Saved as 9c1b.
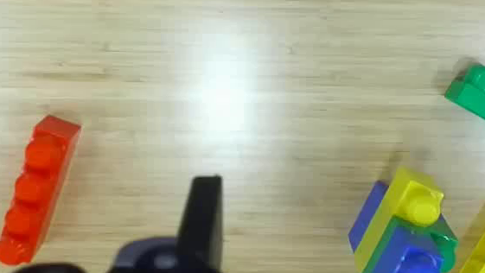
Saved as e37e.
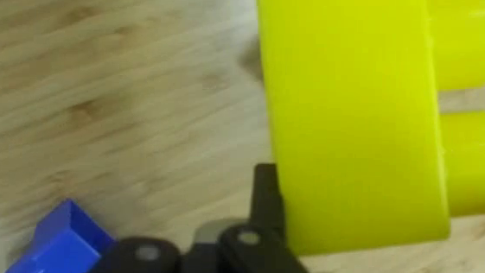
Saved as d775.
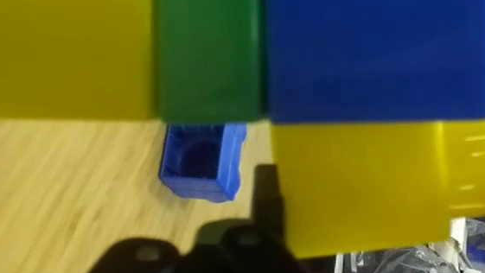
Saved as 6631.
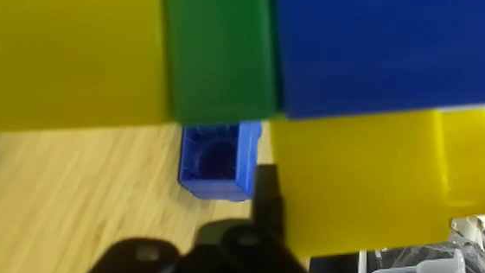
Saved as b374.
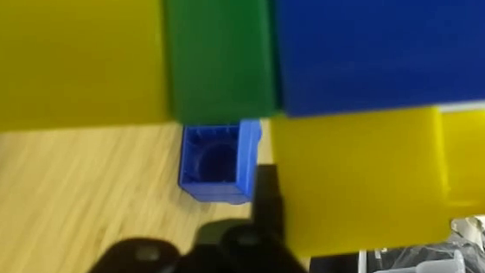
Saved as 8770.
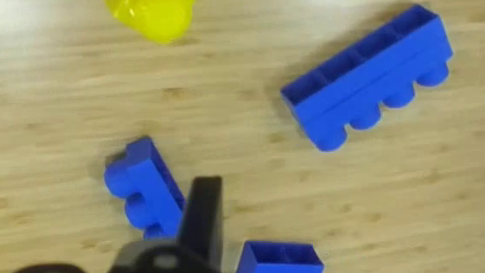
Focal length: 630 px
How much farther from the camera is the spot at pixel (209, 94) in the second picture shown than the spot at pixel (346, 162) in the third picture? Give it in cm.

13.4 centimetres

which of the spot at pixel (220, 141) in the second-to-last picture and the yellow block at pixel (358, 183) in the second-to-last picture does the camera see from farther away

the spot at pixel (220, 141) in the second-to-last picture

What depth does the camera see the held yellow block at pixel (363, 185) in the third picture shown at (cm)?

14.0 centimetres

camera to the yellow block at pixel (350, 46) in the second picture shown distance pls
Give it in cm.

13.1 centimetres

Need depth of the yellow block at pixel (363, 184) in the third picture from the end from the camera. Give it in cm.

14.0 centimetres

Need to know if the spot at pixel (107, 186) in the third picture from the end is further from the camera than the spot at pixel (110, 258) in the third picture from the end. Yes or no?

yes

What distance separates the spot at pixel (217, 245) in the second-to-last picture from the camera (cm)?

12.2 centimetres

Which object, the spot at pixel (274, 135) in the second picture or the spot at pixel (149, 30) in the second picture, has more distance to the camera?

the spot at pixel (149, 30) in the second picture

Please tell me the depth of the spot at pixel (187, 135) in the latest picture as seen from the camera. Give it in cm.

47.1 centimetres

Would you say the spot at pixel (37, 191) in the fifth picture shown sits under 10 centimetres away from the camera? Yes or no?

no

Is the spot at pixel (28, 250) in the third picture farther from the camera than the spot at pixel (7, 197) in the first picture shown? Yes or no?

no

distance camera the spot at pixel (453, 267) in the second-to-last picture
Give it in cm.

91.0 centimetres

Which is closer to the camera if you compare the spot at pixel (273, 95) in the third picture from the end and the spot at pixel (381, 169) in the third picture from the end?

the spot at pixel (273, 95) in the third picture from the end

